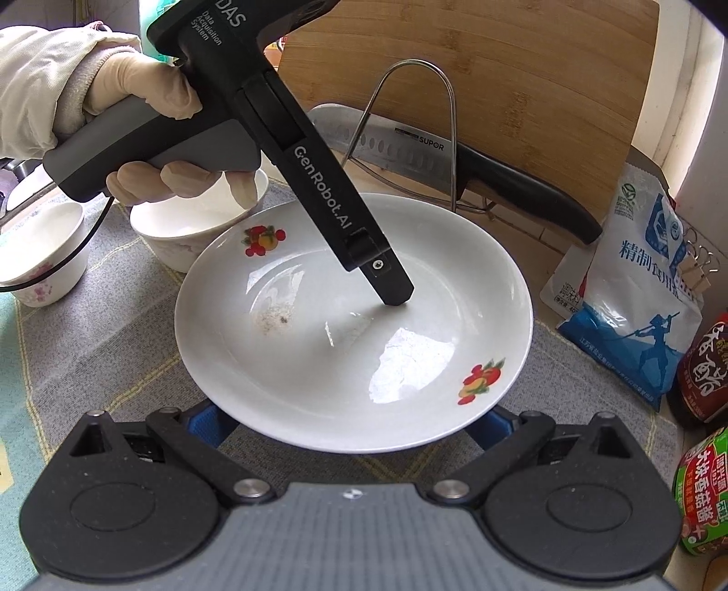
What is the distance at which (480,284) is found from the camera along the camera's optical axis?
16.5cm

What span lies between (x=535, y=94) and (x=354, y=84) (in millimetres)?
167

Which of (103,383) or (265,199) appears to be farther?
(265,199)

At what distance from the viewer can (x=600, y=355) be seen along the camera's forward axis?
20.3cm

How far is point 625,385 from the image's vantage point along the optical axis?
0.194 m

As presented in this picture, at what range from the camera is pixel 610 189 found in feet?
0.626

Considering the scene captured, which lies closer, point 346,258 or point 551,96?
point 346,258

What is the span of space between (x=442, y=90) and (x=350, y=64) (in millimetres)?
101

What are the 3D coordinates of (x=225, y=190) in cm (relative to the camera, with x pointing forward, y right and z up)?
(26.9, -11.1, 10.7)

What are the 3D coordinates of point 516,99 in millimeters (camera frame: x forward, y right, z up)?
(205, 130, 168)

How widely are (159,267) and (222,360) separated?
16.9cm

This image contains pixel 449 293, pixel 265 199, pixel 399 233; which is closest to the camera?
pixel 449 293

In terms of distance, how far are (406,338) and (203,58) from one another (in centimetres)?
14.8

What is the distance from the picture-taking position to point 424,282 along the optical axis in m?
0.179

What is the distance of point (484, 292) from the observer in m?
0.161

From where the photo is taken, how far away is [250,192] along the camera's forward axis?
0.168 metres

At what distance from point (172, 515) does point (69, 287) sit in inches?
11.11

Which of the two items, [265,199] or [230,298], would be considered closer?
[230,298]

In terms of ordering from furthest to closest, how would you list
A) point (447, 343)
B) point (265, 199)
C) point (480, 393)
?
point (265, 199) → point (447, 343) → point (480, 393)

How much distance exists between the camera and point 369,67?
10.05 inches

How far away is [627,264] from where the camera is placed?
0.616 feet

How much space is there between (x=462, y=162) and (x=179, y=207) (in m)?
0.239

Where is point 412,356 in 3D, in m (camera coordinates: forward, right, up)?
(0.148, 0.027, -0.020)
